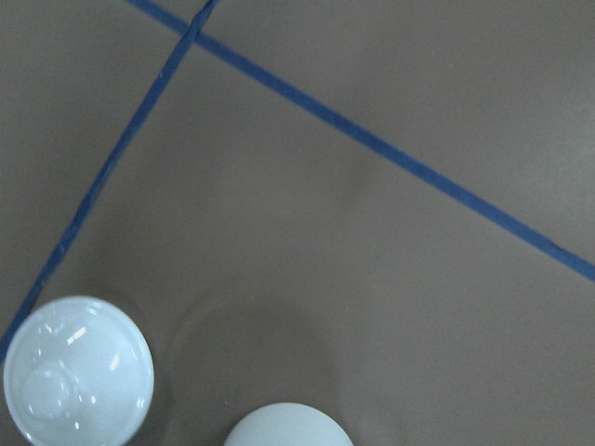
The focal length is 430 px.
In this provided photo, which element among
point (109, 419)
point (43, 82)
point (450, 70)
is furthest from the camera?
point (43, 82)

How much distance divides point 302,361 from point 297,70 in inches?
8.18

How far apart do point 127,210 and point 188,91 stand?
0.098 metres

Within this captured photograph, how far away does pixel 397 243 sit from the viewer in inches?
11.79

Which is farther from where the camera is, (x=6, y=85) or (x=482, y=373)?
(x=6, y=85)

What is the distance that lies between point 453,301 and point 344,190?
106mm

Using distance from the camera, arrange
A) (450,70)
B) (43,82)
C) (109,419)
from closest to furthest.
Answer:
(109,419) < (450,70) < (43,82)

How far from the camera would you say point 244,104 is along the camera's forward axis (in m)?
0.313

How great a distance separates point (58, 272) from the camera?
0.316 meters

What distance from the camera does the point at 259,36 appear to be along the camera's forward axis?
0.316 metres

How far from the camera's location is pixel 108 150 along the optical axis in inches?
12.54

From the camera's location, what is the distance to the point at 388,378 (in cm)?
29.5

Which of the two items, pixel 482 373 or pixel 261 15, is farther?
pixel 261 15

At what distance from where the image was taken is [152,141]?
317mm

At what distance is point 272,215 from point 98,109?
154mm

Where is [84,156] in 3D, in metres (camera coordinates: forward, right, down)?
(0.320, -0.158, -0.051)

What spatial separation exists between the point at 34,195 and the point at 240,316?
7.03 inches

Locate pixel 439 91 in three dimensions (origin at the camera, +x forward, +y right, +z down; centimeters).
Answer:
(30.4, 10.0, -9.4)

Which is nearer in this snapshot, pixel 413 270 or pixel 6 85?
pixel 413 270

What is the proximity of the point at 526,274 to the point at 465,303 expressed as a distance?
46mm

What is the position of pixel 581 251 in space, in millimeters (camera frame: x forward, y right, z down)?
(291, 192, 18)

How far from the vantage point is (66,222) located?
12.50 inches

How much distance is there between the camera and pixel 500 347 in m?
0.291
